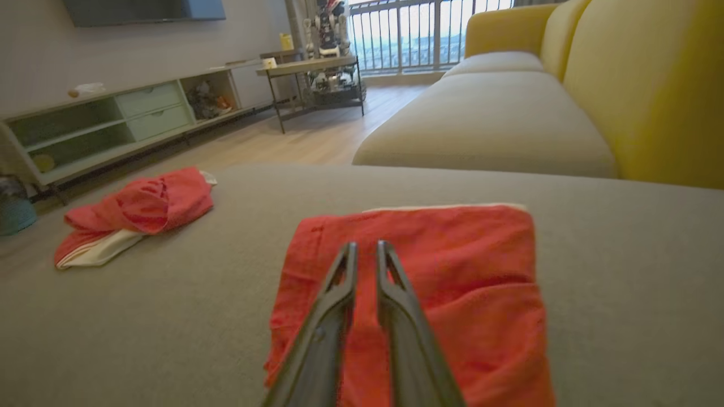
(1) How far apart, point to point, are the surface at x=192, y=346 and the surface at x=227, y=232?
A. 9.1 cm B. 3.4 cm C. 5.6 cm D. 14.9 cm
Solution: D.
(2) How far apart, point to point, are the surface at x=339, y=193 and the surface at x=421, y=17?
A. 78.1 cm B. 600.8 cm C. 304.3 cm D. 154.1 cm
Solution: C.
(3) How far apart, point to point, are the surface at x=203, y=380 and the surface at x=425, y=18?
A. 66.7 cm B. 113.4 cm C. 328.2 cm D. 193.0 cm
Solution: C.
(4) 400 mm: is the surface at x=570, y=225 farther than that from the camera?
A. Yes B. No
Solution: B.
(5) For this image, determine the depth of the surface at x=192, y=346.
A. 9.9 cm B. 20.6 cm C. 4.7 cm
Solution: B.
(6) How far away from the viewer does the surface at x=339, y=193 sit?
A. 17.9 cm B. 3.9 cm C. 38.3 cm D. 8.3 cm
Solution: C.
